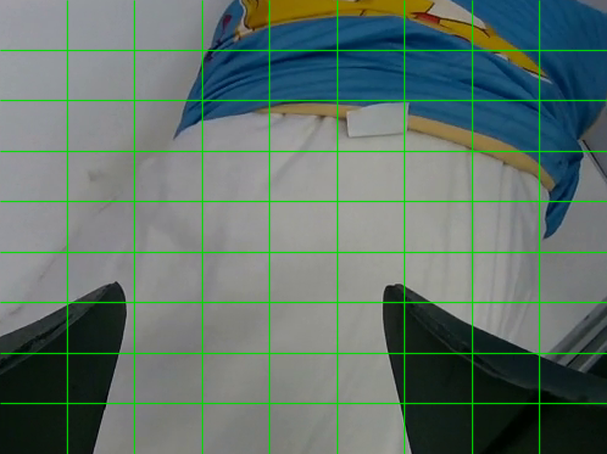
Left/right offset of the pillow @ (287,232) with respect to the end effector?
right: 0.5 inches
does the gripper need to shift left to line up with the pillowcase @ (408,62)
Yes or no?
no
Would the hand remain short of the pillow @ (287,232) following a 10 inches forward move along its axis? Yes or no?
no
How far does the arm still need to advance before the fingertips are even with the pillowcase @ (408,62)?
approx. 9.0 inches
